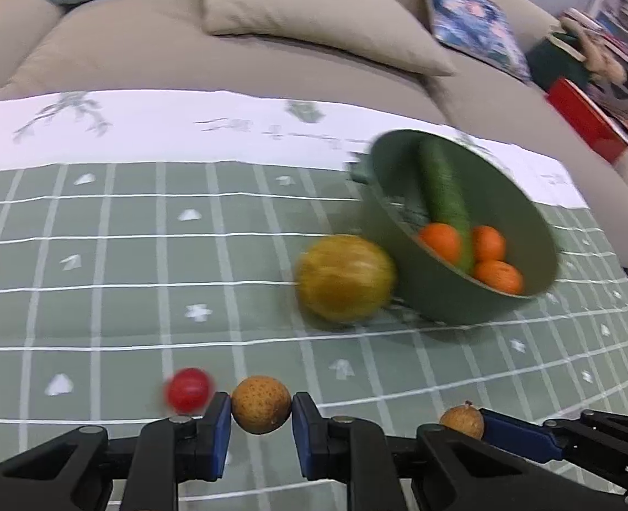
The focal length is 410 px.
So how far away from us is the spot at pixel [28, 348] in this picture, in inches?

Looks like 8.7 in.

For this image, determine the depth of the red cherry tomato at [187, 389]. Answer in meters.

Its depth is about 0.222 m.

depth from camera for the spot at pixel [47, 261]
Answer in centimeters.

The spot at pixel [47, 261] sits about 26.8 cm away.

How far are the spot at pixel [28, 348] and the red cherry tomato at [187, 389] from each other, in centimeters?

~11.8 cm

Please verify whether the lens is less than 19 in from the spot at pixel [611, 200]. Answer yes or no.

no

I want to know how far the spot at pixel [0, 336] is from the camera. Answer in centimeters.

21.8 cm or so.

